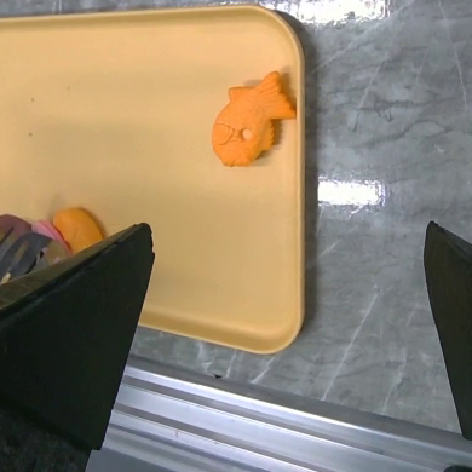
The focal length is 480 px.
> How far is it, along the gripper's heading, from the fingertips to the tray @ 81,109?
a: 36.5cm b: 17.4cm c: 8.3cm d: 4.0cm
b: 17.4cm
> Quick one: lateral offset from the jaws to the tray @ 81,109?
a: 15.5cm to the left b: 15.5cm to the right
a: 15.5cm to the left
